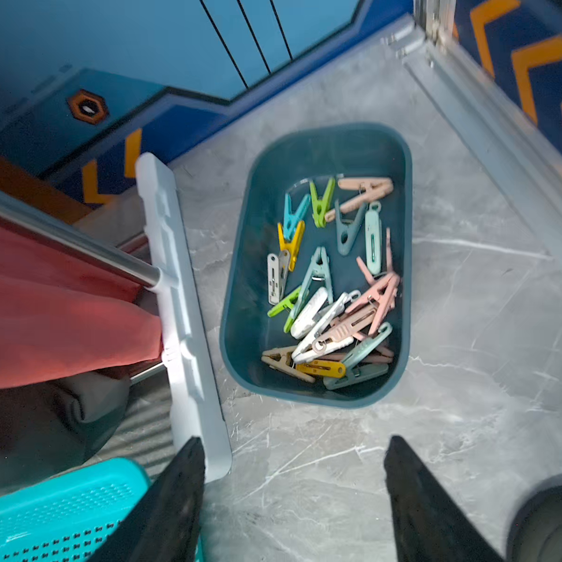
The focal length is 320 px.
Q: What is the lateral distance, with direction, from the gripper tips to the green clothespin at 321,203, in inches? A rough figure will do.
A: right 1 inch
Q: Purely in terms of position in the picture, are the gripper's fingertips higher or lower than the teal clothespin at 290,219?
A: lower
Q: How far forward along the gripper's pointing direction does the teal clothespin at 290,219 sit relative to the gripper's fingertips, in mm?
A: 288 millimeters
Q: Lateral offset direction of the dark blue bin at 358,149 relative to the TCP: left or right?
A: right
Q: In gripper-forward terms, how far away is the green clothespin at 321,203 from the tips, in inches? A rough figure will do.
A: 11 inches
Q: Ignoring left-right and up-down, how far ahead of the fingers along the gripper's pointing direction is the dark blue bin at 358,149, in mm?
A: 289 millimeters
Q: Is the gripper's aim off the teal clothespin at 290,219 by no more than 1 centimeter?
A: no
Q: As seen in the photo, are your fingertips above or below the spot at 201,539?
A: above
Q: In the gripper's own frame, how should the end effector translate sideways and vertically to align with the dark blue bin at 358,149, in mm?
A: right 64 millimeters; up 50 millimeters
